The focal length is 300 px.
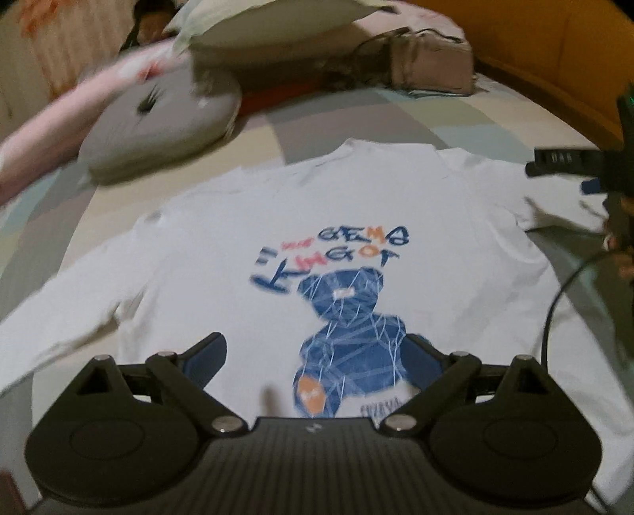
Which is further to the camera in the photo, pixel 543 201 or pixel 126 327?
pixel 543 201

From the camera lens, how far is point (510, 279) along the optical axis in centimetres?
21.9

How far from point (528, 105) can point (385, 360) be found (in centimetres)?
75.8

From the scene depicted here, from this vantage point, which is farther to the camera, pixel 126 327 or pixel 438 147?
pixel 438 147

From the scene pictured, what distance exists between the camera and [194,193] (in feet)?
1.138

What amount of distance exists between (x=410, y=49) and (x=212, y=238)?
58.7 cm

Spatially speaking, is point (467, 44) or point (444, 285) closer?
point (444, 285)

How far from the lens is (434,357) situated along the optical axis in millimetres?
106

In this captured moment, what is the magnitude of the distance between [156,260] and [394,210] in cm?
25.5

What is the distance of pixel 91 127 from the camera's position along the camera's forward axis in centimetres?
52.5

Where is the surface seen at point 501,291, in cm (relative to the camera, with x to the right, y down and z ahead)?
(15.8, 2.1, 21.4)

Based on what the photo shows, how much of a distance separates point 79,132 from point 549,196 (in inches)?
38.21

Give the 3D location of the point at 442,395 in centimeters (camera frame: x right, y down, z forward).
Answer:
(3.5, 3.5, 6.9)

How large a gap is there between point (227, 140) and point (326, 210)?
10.49 inches

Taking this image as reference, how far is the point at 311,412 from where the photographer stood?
0.580 ft

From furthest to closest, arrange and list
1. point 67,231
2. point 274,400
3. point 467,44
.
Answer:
point 467,44 > point 67,231 > point 274,400

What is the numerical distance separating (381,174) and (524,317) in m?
0.223

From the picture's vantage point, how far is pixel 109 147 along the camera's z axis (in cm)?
37.1

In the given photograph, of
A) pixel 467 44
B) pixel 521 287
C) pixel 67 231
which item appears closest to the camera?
pixel 521 287

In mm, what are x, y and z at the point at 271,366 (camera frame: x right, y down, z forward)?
(-30, 71, 201)

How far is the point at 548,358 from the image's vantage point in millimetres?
170

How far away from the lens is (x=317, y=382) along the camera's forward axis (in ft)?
0.623

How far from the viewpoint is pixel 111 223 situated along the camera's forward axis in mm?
341
